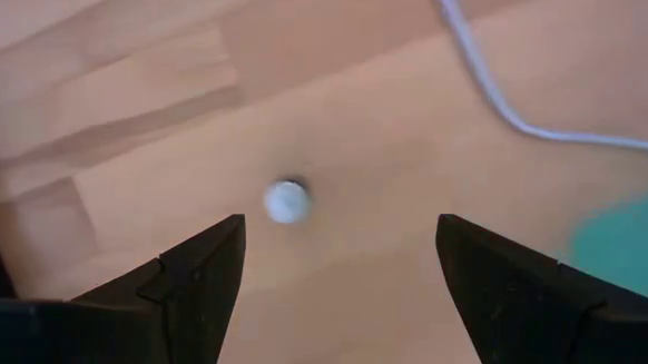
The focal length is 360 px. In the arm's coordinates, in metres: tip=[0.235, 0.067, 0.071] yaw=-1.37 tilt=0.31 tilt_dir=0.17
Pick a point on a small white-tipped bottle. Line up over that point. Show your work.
Small white-tipped bottle: pixel (286, 200)
Going straight down, the gripper lands at: (315, 200)
Error right in the image ≈ -0.015 m
Error up in the image ≈ 0.003 m
Image right, in the arm's axes = (cos(yaw), sin(yaw)) = (cos(-1.37), sin(-1.37)) = (0.199, -0.980)
Image up, in the arm's axes = (-sin(yaw), cos(yaw)) = (0.980, 0.199)
Move = error right × image right + error up × image up = -0.015 × (0.199, -0.980) + 0.003 × (0.980, 0.199) = (0.000, 0.015) m
Target = tip + move = (0.235, 0.067) + (0.000, 0.015) = (0.235, 0.082) m
Length of the move = √(0.000² + 0.015²) = 0.015 m
Lined up before moving (within 0.02 m)? 0.015 < 0.02, so yes
